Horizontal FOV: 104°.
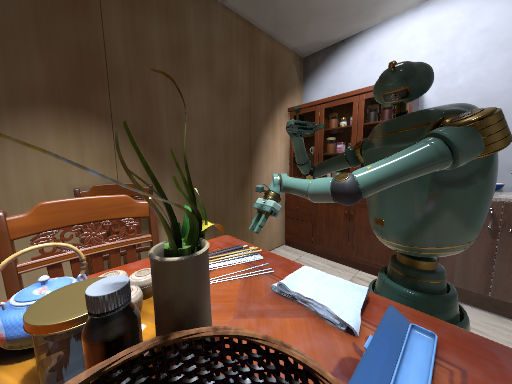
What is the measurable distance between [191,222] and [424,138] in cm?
61.9

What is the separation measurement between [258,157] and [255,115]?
17.67 inches

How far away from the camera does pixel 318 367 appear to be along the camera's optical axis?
6.37 inches

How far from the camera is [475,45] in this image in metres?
1.585

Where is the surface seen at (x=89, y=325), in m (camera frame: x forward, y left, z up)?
(0.206, 0.173, -0.139)

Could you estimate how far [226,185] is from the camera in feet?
6.423

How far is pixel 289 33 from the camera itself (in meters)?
2.169

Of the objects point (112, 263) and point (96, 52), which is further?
point (96, 52)

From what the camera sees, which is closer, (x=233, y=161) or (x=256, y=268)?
(x=256, y=268)

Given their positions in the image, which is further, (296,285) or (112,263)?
(112,263)

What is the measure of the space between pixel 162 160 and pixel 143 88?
507mm

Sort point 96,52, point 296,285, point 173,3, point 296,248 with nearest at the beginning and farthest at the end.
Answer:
point 296,285, point 96,52, point 173,3, point 296,248

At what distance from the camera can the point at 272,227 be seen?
250.5 cm

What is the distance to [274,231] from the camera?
2540 mm

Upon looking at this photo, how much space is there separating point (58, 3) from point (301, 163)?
1.585 meters

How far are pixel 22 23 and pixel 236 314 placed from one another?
1690mm

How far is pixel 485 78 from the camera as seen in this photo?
1564 mm

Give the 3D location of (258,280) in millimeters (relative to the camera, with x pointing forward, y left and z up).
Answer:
(530, -7, -236)

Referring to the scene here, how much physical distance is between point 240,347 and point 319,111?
2400 millimetres

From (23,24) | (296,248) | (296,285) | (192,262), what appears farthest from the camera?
(296,248)

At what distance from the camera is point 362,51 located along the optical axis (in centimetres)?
215.5

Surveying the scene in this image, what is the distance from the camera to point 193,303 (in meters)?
0.234

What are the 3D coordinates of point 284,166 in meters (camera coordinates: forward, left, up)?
(2.571, -0.369, 0.330)
